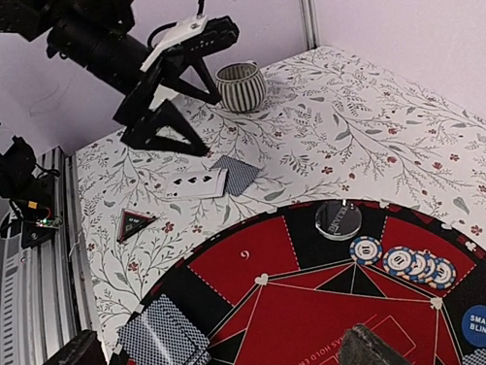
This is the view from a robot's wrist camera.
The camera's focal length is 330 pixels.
To get to the playing card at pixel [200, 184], which way along the depth axis does the blue disc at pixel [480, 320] move, closer to the camera or farther from it?
Answer:
farther
What horizontal direction, left or right, takes the playing card to the blue disc in this picture?
Answer:
right
quick one: in the image, would the playing card go down or up to get to the blue disc?
Answer:
down
